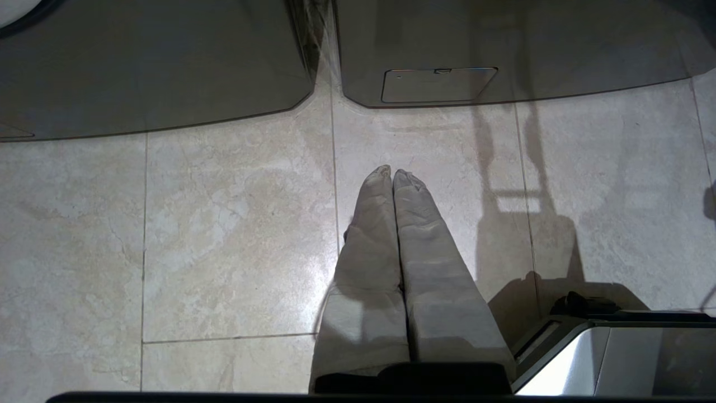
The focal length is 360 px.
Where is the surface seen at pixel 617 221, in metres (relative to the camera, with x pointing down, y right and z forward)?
(0.030, 0.449, 0.631)

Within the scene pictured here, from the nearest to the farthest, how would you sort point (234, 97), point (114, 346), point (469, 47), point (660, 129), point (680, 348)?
point (680, 348) < point (469, 47) < point (234, 97) < point (114, 346) < point (660, 129)

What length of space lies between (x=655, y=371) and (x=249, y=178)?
23.66 inches

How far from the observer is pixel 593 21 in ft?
1.419

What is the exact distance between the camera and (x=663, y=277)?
618 millimetres

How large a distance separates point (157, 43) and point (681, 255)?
848 millimetres

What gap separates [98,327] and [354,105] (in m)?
0.579

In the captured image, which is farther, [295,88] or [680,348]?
[295,88]

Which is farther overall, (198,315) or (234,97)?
(198,315)

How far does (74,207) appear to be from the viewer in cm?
63.8

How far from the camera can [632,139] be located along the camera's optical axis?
0.652m

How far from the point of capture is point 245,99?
577 mm

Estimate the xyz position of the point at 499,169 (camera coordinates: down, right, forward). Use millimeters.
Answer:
(-62, 248, 646)

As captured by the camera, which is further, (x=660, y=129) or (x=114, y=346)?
(x=660, y=129)

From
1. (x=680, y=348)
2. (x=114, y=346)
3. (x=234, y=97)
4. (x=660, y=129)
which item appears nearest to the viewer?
(x=680, y=348)

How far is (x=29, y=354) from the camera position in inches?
24.10

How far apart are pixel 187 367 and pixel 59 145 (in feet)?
1.477

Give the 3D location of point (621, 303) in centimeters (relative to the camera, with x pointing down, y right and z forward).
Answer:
(16.5, 44.4, 61.4)

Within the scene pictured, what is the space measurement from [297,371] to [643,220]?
2.107 feet

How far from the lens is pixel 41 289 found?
625 mm

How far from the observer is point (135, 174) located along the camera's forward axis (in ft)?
2.111

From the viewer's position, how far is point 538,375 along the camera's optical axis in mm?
370

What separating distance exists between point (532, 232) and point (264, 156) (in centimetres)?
48.3
